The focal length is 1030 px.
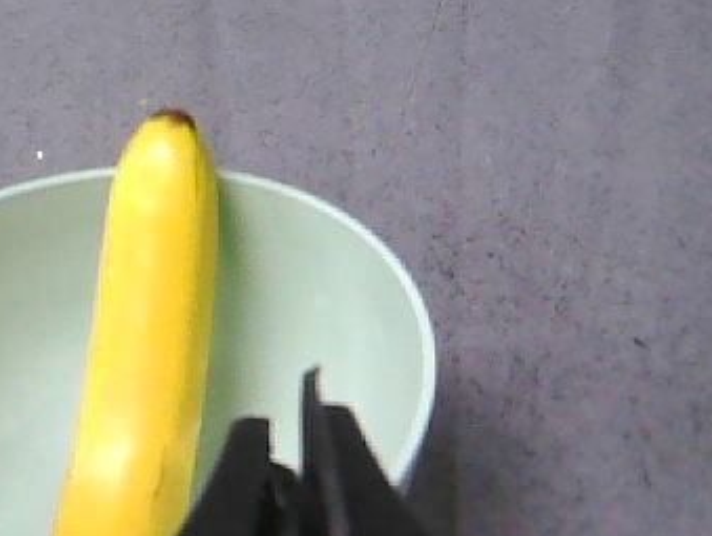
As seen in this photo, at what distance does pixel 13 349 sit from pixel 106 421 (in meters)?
0.076

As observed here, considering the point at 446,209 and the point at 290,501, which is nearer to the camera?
the point at 290,501

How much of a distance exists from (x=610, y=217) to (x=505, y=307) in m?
0.085

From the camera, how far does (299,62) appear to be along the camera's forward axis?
2.095 ft

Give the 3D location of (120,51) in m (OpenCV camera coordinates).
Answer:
(-0.153, -0.140, 0.656)

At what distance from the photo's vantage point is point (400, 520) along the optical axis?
0.296ft

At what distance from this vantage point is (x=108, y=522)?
1.004 ft

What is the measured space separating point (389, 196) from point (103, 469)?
9.81 inches

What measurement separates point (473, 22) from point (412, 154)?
16.3 centimetres

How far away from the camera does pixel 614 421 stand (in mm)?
406

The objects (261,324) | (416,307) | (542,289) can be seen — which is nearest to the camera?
(416,307)

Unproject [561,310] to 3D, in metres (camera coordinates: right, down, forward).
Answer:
(0.088, 0.018, 0.455)

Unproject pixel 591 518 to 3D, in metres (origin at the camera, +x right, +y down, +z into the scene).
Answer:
(0.080, 0.086, 0.371)

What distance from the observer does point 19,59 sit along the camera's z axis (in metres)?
0.653

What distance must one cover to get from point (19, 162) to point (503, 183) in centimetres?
26.1

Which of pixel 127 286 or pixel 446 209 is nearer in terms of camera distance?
pixel 127 286

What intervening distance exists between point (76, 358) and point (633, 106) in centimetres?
34.8

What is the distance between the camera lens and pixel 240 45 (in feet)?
2.163

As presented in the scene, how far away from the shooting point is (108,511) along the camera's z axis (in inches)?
12.11

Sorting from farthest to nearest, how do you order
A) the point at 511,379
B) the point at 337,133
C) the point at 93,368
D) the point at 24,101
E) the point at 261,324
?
the point at 24,101 → the point at 337,133 → the point at 511,379 → the point at 261,324 → the point at 93,368

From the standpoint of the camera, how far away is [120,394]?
1.053 feet

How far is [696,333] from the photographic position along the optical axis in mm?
442
